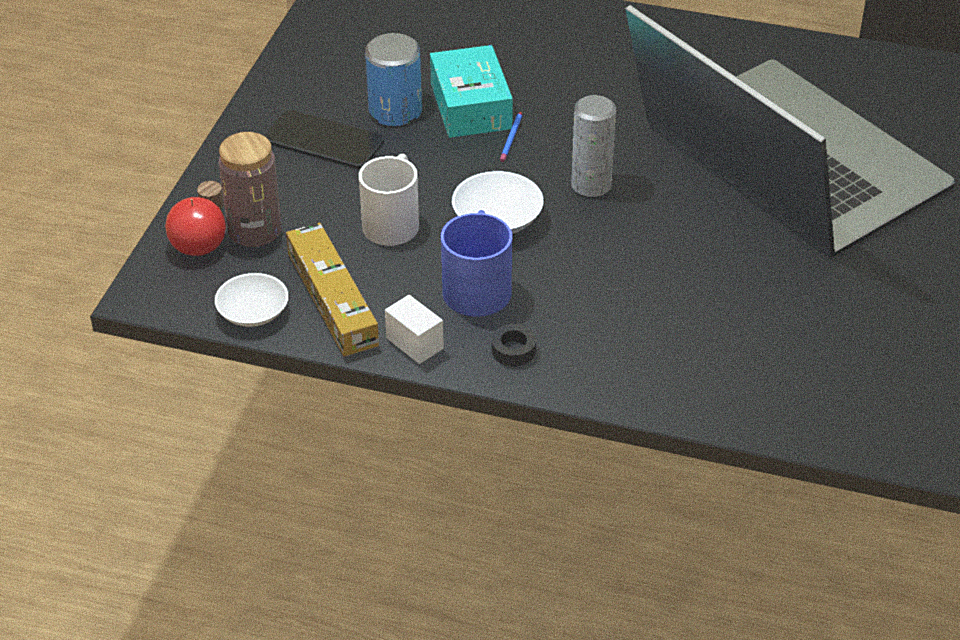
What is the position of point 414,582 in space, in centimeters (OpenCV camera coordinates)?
(-10.3, 41.2, 282.0)

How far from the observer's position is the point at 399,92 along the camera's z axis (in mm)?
2438

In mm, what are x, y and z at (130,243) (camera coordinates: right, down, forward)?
(-663, -145, 3404)

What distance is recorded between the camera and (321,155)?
242.7 cm

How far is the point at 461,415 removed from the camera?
3078 mm

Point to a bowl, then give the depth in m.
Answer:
(500, 198), 2.360 m

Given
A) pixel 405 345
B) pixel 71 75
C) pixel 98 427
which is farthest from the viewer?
pixel 71 75

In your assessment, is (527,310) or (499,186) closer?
(527,310)

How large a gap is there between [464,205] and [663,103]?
1.001 feet

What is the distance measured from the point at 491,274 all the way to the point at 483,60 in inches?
18.00

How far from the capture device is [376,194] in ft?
7.376

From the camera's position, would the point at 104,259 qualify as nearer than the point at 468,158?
No

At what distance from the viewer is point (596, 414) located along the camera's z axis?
2088 millimetres

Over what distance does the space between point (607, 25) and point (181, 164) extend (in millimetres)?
1214

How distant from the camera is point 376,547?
2871 millimetres

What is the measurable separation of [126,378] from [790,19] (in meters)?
1.698

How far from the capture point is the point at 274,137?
8.049 ft

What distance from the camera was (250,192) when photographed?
2.233 meters
